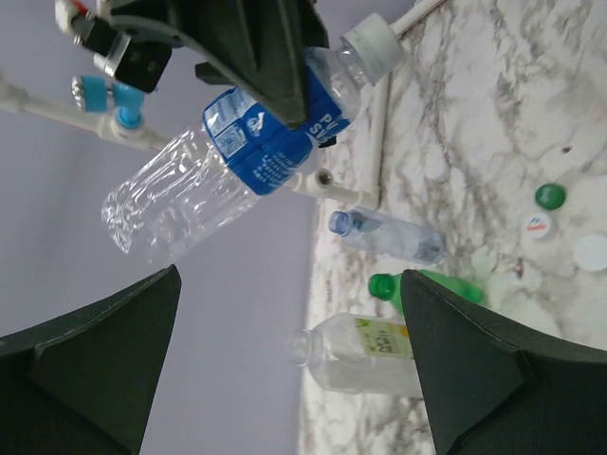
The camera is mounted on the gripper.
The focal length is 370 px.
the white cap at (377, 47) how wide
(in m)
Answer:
0.021 meters
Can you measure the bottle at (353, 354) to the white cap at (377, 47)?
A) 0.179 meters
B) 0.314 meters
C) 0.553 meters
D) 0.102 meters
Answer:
B
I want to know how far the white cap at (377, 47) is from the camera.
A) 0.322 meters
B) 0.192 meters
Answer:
B
